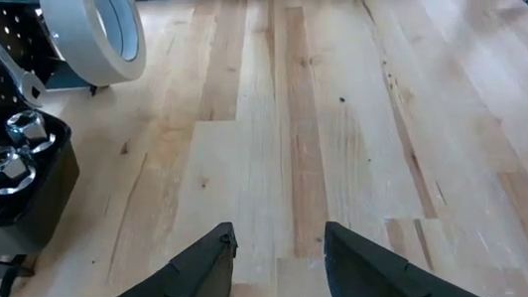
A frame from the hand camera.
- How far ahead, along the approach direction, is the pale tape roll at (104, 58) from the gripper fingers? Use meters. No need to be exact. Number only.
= 0.21
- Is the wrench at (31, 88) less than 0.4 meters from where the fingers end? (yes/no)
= Yes
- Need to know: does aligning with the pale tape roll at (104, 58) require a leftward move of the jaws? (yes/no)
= Yes
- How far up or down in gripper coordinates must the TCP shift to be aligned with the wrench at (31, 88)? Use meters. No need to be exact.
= up by 0.04
